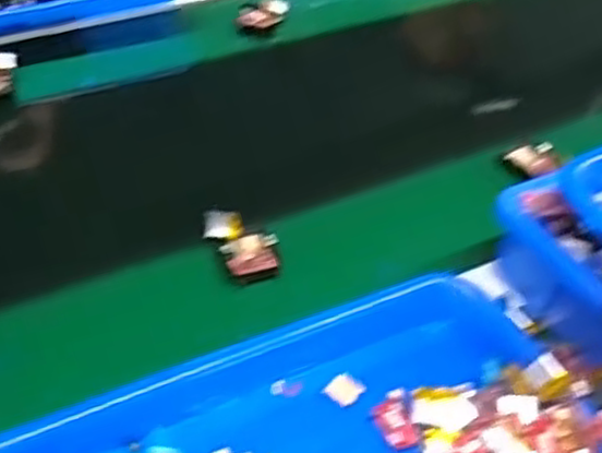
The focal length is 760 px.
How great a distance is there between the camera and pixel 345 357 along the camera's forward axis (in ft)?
1.466

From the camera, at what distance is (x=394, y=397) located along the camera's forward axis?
434 mm

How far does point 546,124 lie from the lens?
146.3 cm

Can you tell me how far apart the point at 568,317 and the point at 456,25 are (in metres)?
1.023

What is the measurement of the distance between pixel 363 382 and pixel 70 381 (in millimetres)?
182

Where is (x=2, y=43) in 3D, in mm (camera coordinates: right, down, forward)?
(-254, -156, 620)

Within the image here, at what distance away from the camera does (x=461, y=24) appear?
55.28 inches

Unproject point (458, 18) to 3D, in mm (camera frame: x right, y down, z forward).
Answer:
(276, -373, 1395)

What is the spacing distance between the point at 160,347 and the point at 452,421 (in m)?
0.200

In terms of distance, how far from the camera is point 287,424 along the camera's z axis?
41.3 cm

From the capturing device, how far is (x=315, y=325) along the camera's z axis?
1.497ft

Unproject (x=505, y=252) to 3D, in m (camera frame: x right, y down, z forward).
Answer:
(0.129, 0.017, 0.504)

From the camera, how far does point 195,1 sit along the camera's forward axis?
27.68 inches

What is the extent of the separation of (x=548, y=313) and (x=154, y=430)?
0.821 feet

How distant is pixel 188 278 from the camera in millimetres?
553

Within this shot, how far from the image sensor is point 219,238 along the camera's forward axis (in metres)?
0.500

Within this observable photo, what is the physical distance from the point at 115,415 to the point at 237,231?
15.6 cm
